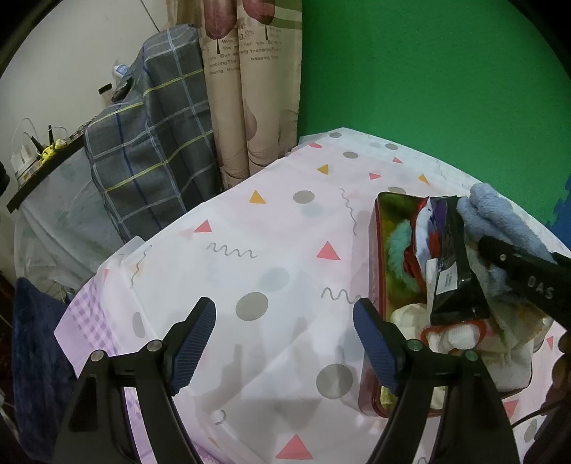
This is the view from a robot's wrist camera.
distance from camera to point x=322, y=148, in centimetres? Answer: ~43.8 centimetres
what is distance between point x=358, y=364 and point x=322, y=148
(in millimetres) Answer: ~412 millimetres
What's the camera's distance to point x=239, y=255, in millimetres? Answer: ~257 millimetres
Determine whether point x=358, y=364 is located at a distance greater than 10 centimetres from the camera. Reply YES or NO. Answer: YES
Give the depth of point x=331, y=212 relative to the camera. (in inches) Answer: ~11.7 inches
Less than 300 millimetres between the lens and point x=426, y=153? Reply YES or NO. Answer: NO
